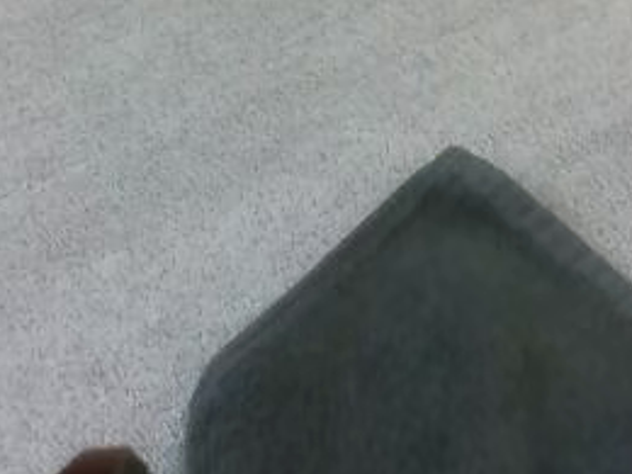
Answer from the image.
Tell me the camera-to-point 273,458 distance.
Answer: 18.8 inches
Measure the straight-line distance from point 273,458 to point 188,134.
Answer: 5.6 inches
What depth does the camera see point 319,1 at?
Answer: 24.0 inches
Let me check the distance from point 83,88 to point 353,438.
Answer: 7.2 inches
